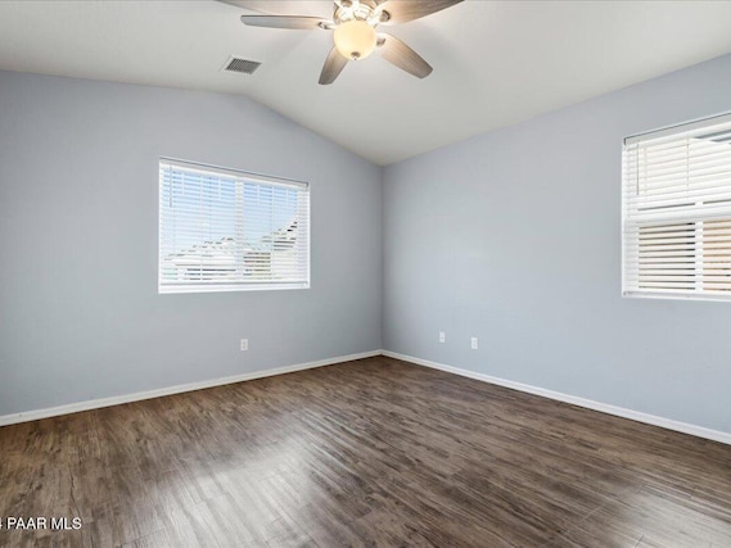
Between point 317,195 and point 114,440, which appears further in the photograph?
point 317,195

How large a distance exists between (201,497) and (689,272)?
3.66 metres

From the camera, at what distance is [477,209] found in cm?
432

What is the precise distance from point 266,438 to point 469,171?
345 centimetres

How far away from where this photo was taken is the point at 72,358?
3.30 metres

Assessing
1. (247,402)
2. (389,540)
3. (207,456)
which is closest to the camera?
(389,540)

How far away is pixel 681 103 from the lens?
115 inches

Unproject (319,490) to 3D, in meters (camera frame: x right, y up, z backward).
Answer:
(-0.25, -1.20, -2.11)

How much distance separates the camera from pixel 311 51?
10.6 feet

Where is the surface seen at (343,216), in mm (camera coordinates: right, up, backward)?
(-290, 775, -5117)

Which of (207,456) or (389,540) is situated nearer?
(389,540)

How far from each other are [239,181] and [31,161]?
177cm

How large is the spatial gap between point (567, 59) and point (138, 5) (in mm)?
3075

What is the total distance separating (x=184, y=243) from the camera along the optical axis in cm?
393

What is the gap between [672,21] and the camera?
2.44 metres

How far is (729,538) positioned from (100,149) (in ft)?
16.2

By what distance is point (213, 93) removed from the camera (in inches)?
158

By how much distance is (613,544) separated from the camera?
169 centimetres

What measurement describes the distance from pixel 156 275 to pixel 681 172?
461cm

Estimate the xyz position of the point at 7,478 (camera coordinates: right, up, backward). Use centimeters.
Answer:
(-210, -120, -224)

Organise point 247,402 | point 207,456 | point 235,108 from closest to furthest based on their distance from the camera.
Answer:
1. point 207,456
2. point 247,402
3. point 235,108

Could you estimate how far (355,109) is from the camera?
4.10 metres

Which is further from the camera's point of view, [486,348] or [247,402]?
[486,348]
